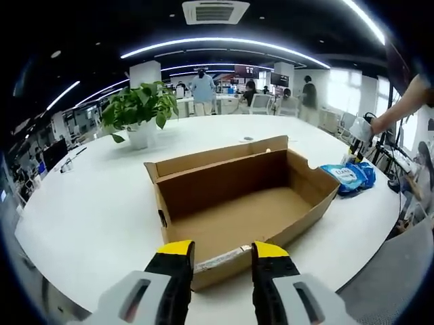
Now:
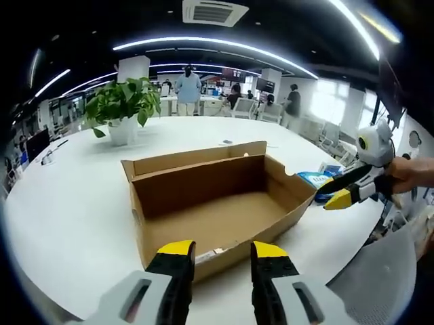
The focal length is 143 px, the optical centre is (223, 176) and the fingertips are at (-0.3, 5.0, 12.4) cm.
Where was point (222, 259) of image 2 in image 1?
[248, 256]
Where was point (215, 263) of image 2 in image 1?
[244, 260]
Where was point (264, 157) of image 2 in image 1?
[287, 152]
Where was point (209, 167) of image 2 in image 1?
[231, 165]
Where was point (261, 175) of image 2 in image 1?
[284, 170]
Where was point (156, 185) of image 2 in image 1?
[180, 185]
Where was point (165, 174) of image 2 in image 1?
[188, 174]
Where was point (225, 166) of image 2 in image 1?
[248, 163]
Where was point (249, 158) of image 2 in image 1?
[272, 153]
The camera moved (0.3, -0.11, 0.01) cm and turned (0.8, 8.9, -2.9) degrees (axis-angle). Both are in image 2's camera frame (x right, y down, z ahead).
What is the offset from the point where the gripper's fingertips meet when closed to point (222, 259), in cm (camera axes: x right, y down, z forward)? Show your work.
Same point in image 1: (248, 256)
Lens distortion: too large to triangulate
Estimated depth ≈ 14.2 cm
Right of the camera ≈ -0.1 cm
Down from the camera ≈ 9.4 cm
Offset = (right, down, depth) - fingertips = (-0.1, 9.4, 14.2) - (-0.3, 5.0, 12.4) = (0.2, 4.4, 1.8) cm
Between the fingers? no
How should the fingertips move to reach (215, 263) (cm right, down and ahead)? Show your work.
Same point in image 1: (244, 260)
Lens distortion: too large to triangulate
Estimated depth ≈ 14.0 cm
Right of the camera ≈ -0.9 cm
Down from the camera ≈ 9.9 cm
Offset = (right, down, depth) - fingertips = (-0.9, 9.9, 14.0) - (-0.3, 5.0, 12.4) = (-0.6, 4.9, 1.6) cm
Between the fingers? no
